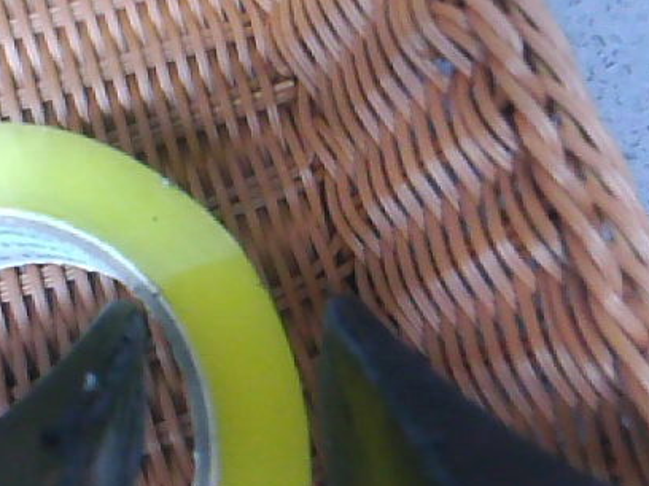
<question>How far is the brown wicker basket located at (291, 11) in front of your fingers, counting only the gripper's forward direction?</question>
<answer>To be level with the brown wicker basket located at (291, 11), the gripper must still advance 9.0 cm.</answer>
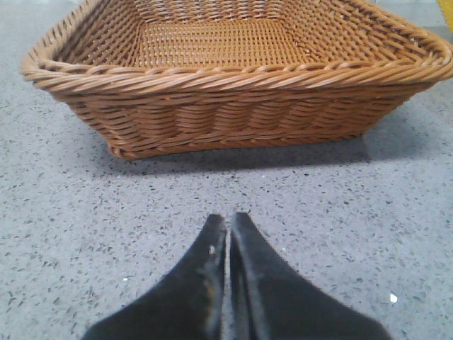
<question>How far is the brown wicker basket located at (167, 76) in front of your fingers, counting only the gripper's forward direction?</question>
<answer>To be level with the brown wicker basket located at (167, 76), the gripper must still advance 7.1 cm.</answer>
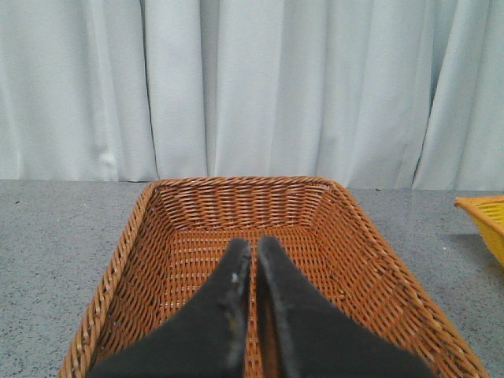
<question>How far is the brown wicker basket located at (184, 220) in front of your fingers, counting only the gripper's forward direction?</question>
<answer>To be level with the brown wicker basket located at (184, 220), the gripper must still advance 33.1 cm.</answer>
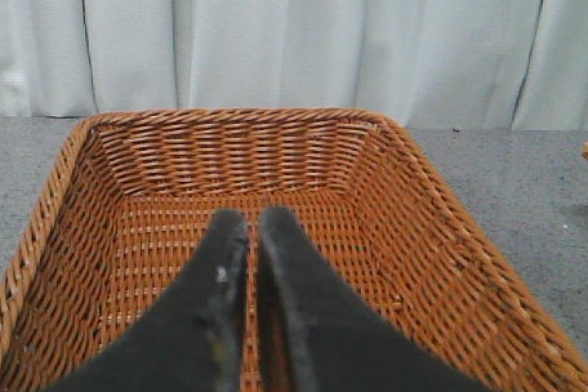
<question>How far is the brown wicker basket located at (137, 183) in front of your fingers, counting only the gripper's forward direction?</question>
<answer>To be level with the brown wicker basket located at (137, 183), the gripper must still advance 32.7 cm.</answer>
